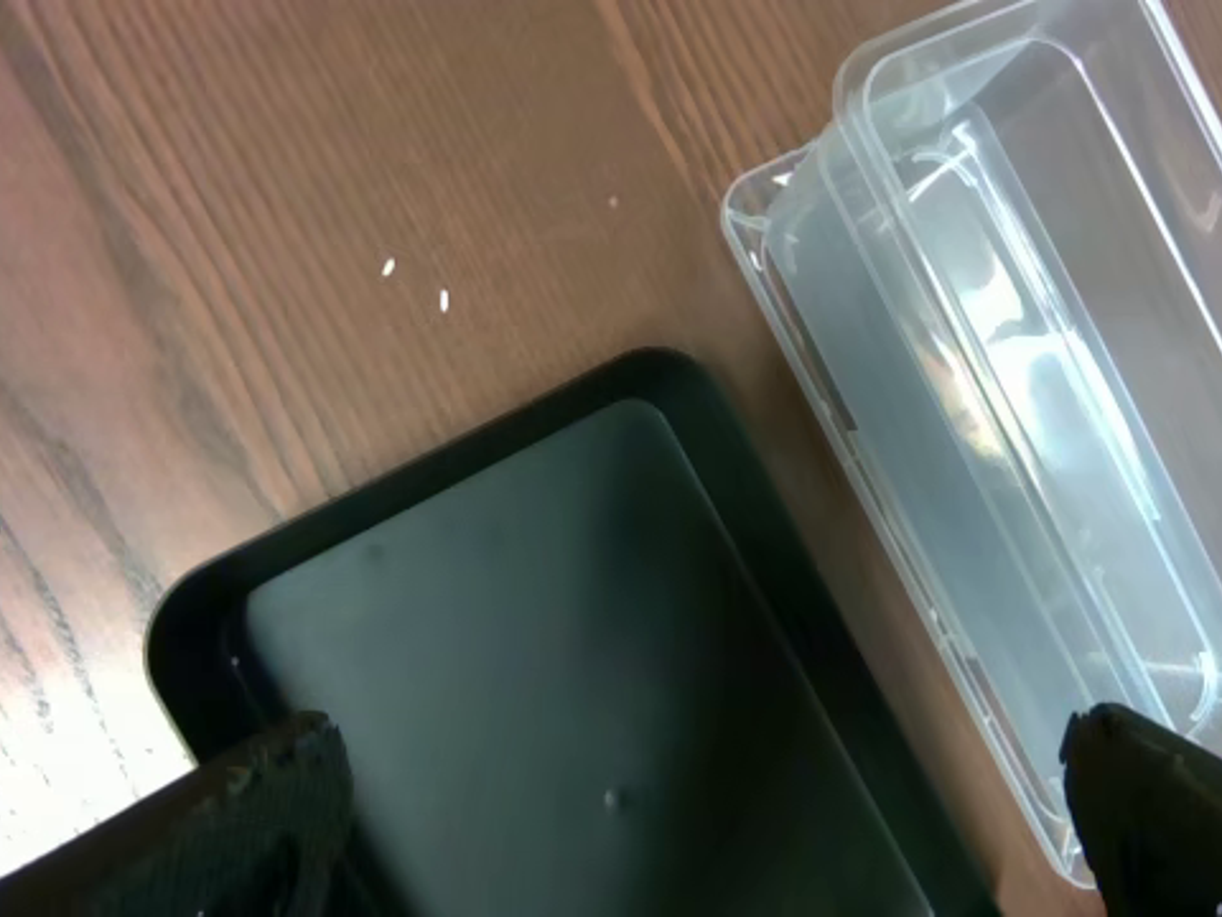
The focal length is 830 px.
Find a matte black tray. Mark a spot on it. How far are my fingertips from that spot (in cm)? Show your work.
Where the fingertips would meet: pixel (693, 753), depth: about 9.5 cm
Matte black tray: pixel (546, 612), depth: about 29.2 cm
Forward = object depth - fingertip depth = 29.2 - 9.5 = 19.7 cm
Right of the fingertips: about -5.4 cm
Down from the fingertips: about 2.0 cm
Distance = sqrt(forward^2 + right^2 + down^2) = sqrt(19.7^2 + (-5.4)^2 + 2.0^2) = 20.5 cm
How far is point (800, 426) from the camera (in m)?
0.333
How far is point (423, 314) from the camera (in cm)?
29.4
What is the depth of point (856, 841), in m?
0.319
